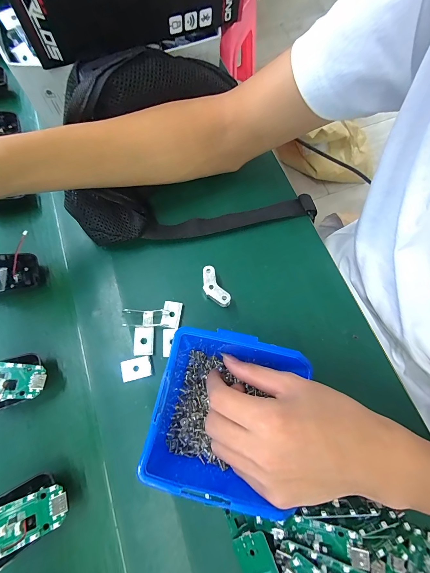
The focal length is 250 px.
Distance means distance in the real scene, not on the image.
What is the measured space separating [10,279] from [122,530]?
26.9cm

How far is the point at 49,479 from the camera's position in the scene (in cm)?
21.4

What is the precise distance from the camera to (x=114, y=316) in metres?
0.27

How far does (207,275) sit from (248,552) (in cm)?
23.6

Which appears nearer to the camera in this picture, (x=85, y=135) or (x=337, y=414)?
(x=337, y=414)

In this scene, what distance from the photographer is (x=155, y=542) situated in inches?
8.26

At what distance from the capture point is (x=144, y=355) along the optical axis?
255 millimetres

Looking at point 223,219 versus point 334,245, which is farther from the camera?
point 334,245

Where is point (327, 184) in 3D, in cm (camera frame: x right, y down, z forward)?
(53.3, -48.0, 120.6)

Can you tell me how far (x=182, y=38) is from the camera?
0.30 m

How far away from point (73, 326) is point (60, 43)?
0.946 ft

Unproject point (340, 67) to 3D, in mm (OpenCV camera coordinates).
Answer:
(94, -163, 190)

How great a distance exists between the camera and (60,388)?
256mm

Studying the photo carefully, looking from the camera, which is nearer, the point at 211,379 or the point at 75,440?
the point at 211,379

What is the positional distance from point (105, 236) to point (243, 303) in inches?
6.58

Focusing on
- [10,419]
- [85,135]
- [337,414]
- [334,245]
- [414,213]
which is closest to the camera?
[337,414]

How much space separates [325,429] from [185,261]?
210mm

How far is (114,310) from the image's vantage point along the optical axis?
27.3 cm

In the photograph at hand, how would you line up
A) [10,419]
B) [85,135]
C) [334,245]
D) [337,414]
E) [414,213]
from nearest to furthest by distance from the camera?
[337,414]
[414,213]
[85,135]
[10,419]
[334,245]

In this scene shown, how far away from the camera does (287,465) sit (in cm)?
16.3

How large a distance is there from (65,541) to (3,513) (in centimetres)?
6.1

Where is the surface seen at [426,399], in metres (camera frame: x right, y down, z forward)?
(0.259, 0.139, 0.313)

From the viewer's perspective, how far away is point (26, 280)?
0.937 ft
